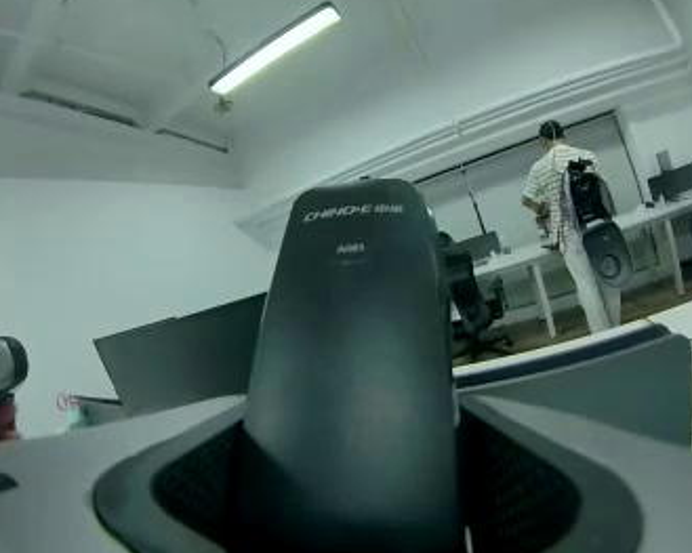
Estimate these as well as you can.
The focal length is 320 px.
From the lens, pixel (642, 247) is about 2.63 m away.
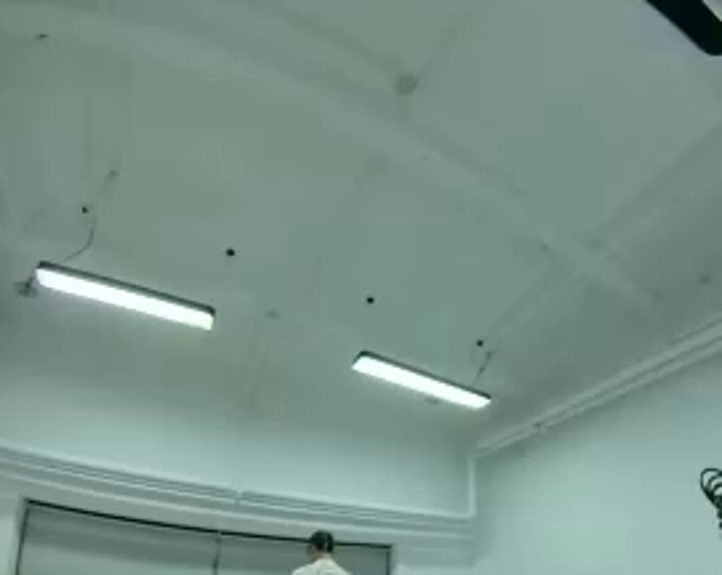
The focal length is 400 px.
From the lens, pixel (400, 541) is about 3.87 m away.
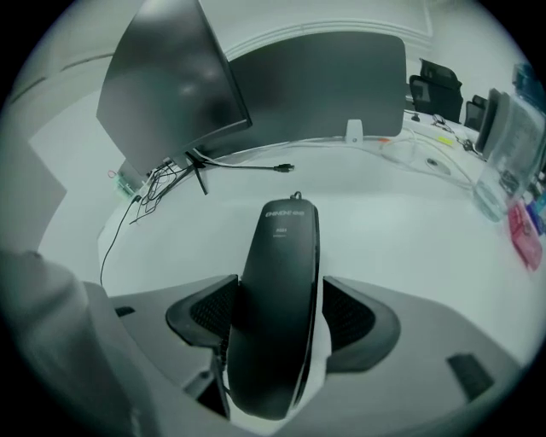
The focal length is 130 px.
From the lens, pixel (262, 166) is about 0.33 m away.
